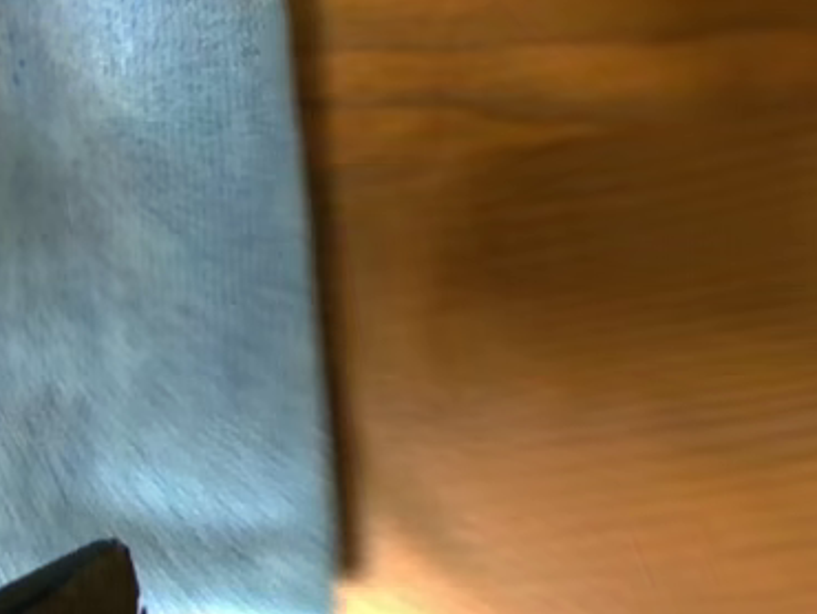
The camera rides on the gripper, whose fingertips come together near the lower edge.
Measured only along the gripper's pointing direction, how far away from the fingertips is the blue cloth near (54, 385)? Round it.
Around 7 centimeters forward.
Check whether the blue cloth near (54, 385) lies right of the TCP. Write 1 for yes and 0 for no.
0
